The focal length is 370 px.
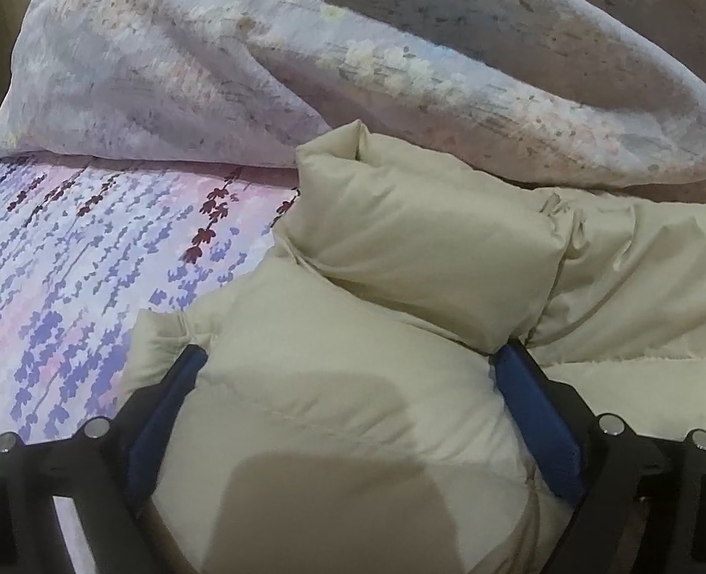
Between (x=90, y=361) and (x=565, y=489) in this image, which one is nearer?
(x=565, y=489)

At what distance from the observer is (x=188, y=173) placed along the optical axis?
0.599 feet

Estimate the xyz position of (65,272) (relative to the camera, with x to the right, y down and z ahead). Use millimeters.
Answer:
(-144, -4, 147)

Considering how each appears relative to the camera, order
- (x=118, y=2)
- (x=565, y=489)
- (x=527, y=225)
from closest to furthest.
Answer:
(x=565, y=489) → (x=527, y=225) → (x=118, y=2)

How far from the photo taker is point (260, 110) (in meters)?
0.143

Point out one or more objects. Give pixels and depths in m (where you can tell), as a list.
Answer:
- cream quilted puffer jacket (630, 292): 0.092 m
- floral sheet (28, 292)
- bunched pale duvet (387, 12): 0.116 m

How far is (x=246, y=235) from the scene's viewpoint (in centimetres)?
16.0

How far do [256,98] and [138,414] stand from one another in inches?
4.98

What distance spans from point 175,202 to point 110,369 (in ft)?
0.294

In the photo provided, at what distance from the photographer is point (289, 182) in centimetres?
17.8

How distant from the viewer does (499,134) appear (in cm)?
12.5

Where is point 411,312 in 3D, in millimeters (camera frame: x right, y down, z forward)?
(17, 7, 107)

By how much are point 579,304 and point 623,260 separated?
0.020 meters

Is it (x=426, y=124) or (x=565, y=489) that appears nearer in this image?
(x=565, y=489)

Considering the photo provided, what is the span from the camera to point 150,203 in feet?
0.561

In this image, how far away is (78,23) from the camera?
4.97 inches

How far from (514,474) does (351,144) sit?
10.7cm

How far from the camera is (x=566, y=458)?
69 millimetres
